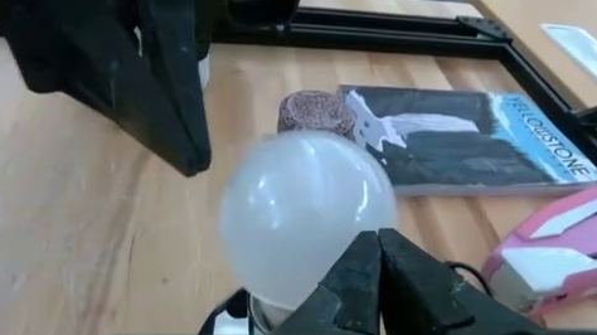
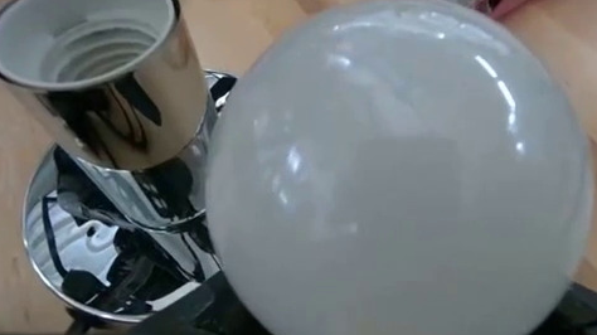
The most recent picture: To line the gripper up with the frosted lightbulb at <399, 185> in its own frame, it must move 37 millimetres up.
